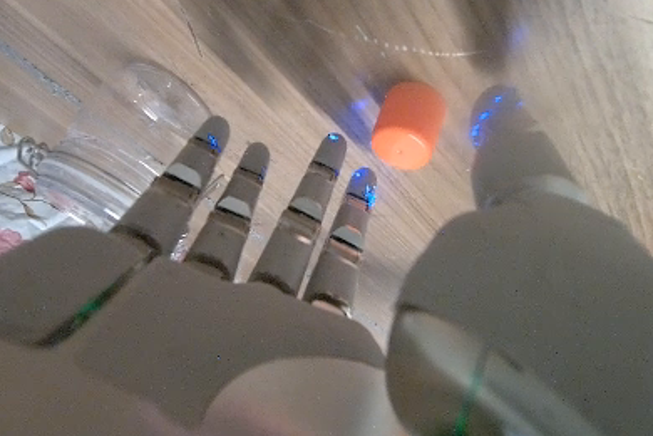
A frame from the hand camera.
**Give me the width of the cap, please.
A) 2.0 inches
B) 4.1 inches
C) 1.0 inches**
C

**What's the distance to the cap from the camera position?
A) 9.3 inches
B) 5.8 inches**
B

